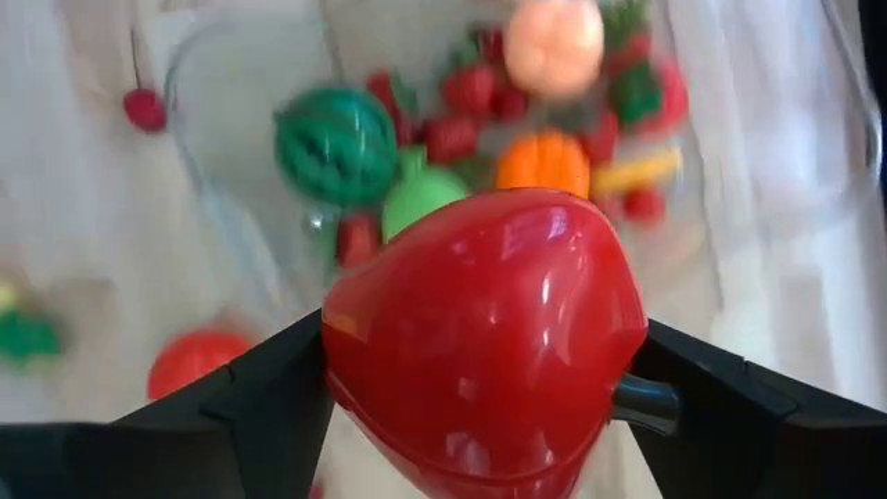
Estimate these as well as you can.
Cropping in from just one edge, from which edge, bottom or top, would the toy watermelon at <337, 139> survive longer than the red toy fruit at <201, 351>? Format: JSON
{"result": "bottom"}

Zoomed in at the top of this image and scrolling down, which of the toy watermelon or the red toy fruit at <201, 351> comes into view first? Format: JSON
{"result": "the toy watermelon"}

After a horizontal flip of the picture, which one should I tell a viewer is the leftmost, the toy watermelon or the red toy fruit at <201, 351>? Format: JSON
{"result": "the toy watermelon"}

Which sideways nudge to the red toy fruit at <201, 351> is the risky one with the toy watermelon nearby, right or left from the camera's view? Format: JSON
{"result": "right"}

